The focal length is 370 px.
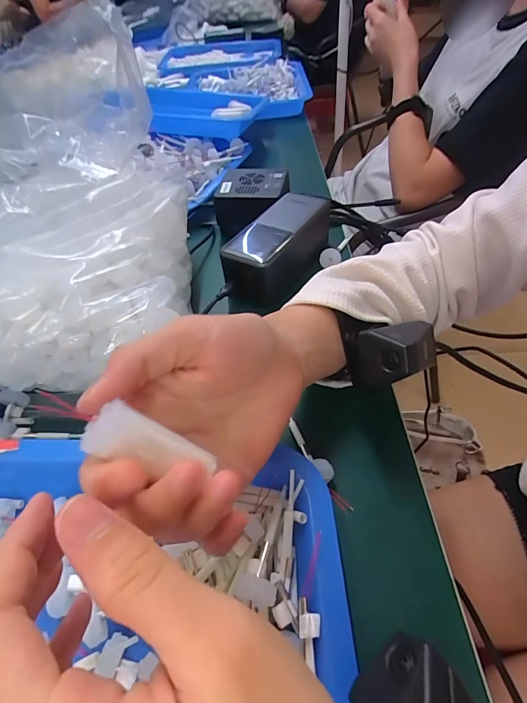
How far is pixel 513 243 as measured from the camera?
24.4 cm

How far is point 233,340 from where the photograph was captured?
0.560ft

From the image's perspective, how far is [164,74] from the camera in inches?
37.01

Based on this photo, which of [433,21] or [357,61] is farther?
[357,61]

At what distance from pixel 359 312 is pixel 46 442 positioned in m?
0.20

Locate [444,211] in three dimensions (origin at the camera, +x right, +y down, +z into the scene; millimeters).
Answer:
(319, -246, 651)

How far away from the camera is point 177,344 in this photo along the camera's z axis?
15.9 centimetres

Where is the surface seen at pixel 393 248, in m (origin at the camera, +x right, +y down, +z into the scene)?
(0.105, -0.084, 0.300)

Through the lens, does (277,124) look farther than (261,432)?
Yes

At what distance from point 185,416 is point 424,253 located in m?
0.23

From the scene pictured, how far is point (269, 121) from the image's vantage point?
674 millimetres

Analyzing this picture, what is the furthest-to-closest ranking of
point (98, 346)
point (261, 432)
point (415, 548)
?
point (98, 346)
point (415, 548)
point (261, 432)

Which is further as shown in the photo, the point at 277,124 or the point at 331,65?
the point at 331,65

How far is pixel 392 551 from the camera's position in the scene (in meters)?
0.21

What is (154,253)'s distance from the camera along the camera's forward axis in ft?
0.99

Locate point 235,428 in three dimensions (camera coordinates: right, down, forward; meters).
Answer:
(-0.013, 0.037, 0.179)

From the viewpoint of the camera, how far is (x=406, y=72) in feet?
2.07

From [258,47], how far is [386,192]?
2.212 feet

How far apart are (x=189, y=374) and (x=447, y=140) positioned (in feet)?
2.15

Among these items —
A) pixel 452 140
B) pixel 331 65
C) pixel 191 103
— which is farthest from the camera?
pixel 331 65

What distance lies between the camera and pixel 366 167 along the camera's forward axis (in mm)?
843

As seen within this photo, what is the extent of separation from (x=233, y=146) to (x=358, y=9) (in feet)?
4.39

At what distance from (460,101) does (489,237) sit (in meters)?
0.56
